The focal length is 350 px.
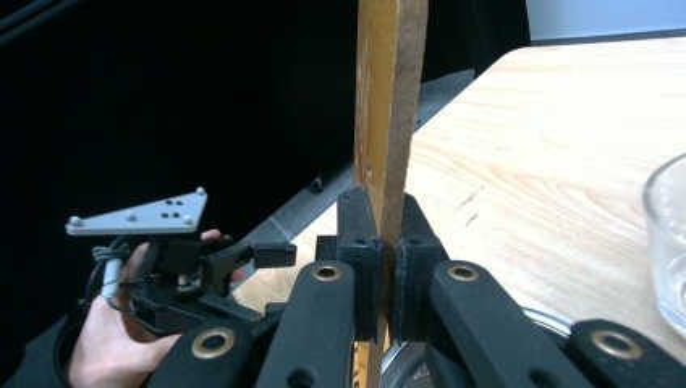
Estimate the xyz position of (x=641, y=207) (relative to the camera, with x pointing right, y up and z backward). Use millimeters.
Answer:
(213, -10, -248)

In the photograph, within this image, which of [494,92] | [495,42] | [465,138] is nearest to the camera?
[465,138]

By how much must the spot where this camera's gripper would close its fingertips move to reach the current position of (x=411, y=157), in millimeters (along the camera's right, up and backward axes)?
(77, 51, -320)

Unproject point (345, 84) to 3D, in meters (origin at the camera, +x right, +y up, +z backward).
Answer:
(0.014, 0.414, -1.332)

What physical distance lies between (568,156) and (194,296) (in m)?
0.335

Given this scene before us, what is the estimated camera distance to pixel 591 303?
218 mm

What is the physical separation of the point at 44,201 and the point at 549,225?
45.06 inches

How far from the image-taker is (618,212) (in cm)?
25.3

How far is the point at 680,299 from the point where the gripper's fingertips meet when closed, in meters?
0.169

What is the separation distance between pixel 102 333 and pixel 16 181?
91.5 cm

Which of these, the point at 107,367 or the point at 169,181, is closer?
the point at 107,367

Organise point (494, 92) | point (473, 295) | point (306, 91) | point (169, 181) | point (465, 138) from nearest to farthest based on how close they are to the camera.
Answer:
point (473, 295), point (465, 138), point (494, 92), point (169, 181), point (306, 91)

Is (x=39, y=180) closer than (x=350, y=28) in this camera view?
Yes

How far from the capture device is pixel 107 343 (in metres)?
0.240

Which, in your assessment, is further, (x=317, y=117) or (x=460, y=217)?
(x=317, y=117)

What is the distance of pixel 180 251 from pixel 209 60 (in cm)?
94.8

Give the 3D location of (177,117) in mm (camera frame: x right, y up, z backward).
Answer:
(-485, 227, -1032)

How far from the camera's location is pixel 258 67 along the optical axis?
112.5cm

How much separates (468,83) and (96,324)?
1797 mm

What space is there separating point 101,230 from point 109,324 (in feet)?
0.249

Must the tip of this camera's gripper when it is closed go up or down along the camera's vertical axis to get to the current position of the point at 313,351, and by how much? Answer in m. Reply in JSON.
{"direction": "down", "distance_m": 0.017}

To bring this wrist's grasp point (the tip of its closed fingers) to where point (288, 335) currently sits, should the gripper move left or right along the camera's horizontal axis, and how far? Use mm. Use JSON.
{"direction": "left", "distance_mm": 17}

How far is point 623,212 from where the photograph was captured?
25.1 cm

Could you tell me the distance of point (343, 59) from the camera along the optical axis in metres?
1.291

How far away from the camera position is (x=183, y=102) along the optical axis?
1.030m

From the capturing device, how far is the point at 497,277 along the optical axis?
260 mm

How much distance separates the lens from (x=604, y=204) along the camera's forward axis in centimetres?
26.3
